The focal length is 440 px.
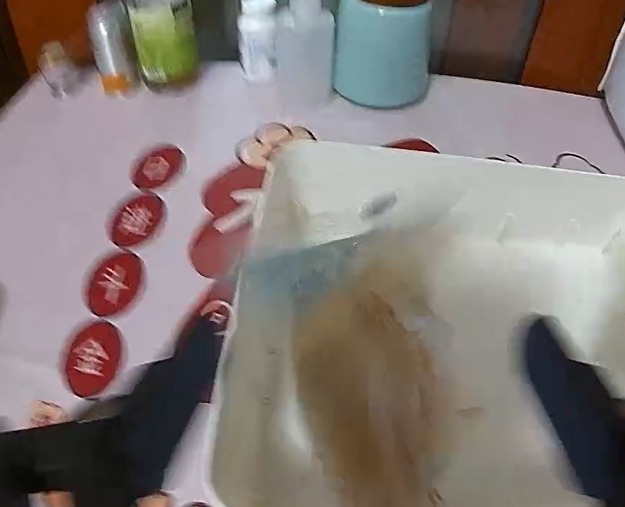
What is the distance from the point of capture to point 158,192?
0.399 m

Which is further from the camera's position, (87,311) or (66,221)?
(66,221)

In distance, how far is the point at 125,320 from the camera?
0.322 metres

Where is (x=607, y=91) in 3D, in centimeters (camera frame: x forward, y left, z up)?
(45.5, -38.2, 20.5)

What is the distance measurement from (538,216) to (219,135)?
32.1 centimetres

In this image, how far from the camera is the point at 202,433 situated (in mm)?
274

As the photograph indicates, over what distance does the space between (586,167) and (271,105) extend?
36.5cm

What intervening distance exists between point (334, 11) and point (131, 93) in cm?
26.8

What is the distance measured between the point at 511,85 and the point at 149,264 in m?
0.485

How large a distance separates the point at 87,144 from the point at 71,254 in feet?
0.504

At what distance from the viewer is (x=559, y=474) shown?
0.240 metres

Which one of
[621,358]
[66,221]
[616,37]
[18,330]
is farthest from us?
[616,37]

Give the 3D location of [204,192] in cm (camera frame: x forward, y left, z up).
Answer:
(39.8, 10.0, 5.5)

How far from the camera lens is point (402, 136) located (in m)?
0.444

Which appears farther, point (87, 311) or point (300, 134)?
point (300, 134)

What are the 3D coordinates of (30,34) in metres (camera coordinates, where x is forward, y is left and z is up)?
(0.526, 0.454, 0.318)

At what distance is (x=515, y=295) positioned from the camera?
0.328m

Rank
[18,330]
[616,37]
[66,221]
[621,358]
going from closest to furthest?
[621,358] → [18,330] → [66,221] → [616,37]

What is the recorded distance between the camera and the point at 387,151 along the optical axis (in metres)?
0.299

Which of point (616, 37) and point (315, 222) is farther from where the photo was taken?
point (616, 37)

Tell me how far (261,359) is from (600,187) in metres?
0.283

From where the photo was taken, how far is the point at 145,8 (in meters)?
0.401

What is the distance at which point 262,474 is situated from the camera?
0.240 m
